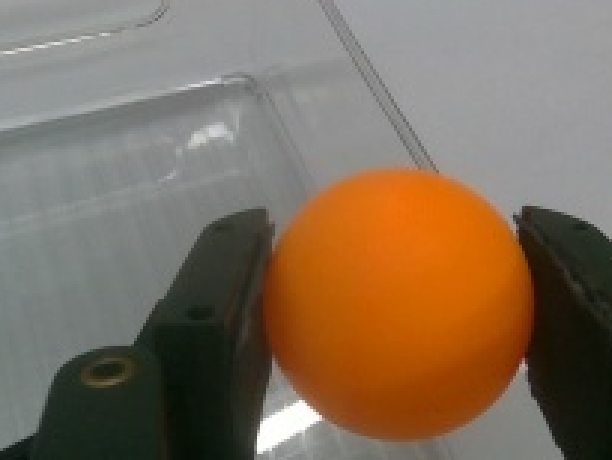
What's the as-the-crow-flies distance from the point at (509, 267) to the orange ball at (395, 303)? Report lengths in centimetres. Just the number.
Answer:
1.7
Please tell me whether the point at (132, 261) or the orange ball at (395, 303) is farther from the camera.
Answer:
point at (132, 261)
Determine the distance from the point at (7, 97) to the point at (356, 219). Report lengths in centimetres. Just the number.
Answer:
21.6
